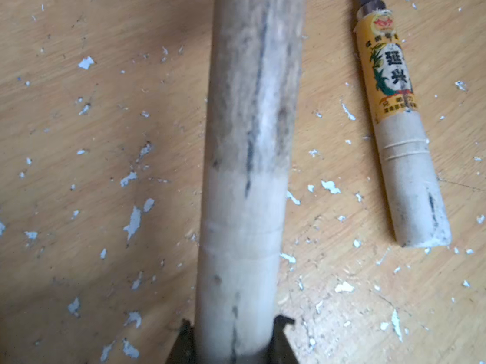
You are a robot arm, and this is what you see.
Q: Quick question, how long is the yellow label at (x=387, y=82)?
A: 61 mm.
Q: The yellow label at (x=387, y=82) — depth?
A: 162 mm.
